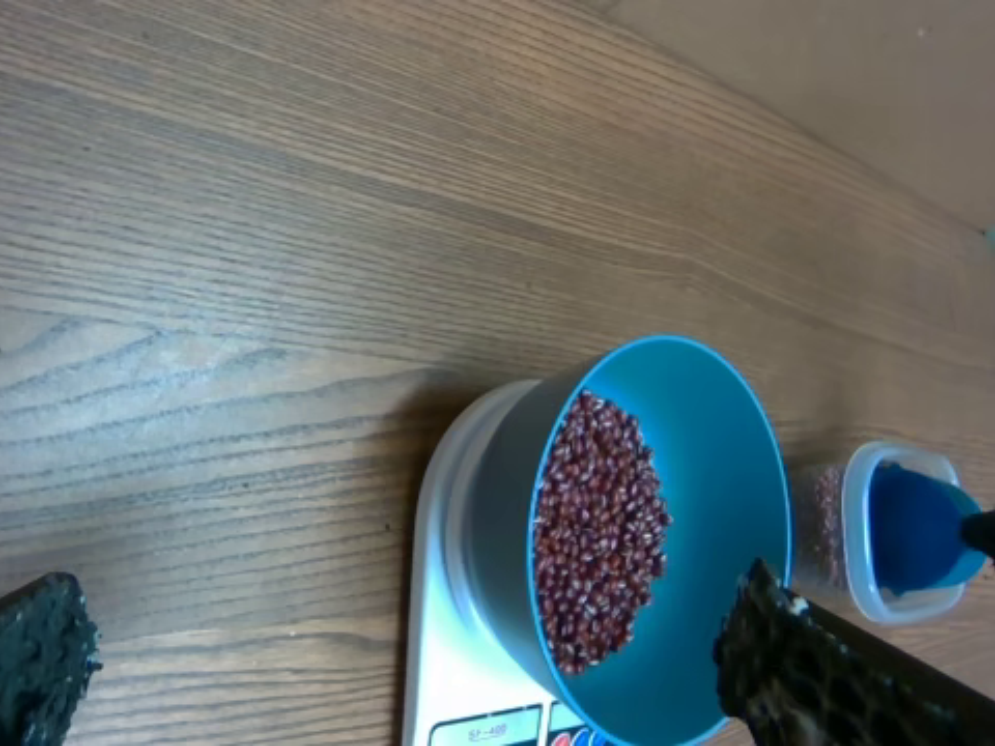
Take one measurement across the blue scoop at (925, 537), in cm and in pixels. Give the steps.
Physical span: about 7.8 cm
Endpoints: (920, 474), (930, 588)
Span in pixels = sqrt((930 - 920)^2 + (588 - 474)^2) = 114 px
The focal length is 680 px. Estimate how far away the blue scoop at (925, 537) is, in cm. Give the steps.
Depth = focal length * physical span / span in pixels = 680 * 7.8 / 114 = 46.5 cm
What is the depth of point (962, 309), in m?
0.750
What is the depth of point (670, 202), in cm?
46.6
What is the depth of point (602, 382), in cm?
32.9
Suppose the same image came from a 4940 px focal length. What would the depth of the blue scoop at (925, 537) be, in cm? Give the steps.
Depth = focal length * physical span / span in pixels = 4940 * 7.8 / 114 = 338.0 cm
